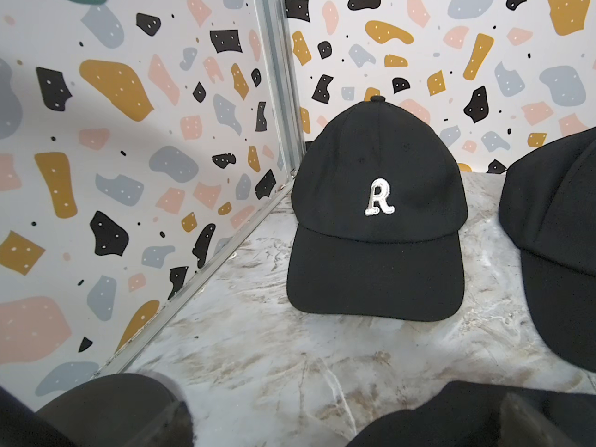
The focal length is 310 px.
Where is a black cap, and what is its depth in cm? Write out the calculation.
Position in the image: (379, 201)
Opposite edges: (373, 315), (385, 102)
Apparent span = sqrt((385 - 373)^2 + (315 - 102)^2) = 213 px
True span: about 20.4 cm
Distance from the camera = focal length * true span / apparent span = 310 * 20.4 / 213 = 29.7 cm
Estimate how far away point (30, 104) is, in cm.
22.6
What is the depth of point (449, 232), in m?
0.320
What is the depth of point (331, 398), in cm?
20.7
